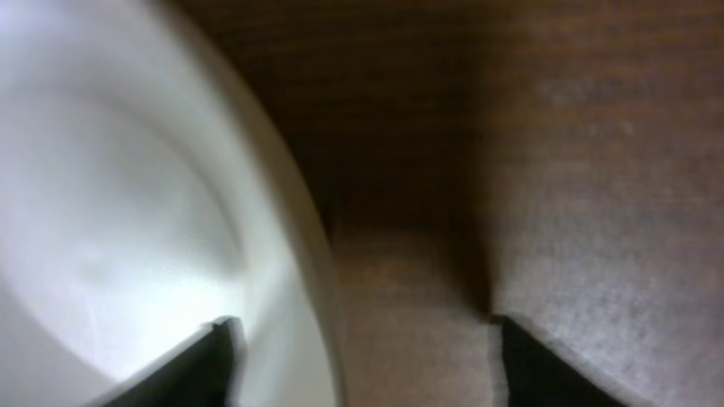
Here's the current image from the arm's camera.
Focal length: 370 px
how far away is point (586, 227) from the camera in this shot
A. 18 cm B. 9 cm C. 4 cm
B
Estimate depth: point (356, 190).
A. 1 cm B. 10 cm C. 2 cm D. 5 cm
B
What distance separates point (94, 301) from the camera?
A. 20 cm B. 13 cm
B
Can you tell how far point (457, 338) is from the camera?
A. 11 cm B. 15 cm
A
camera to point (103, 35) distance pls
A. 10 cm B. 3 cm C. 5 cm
A
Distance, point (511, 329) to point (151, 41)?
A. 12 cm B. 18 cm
A
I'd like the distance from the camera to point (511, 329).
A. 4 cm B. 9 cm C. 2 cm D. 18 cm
B
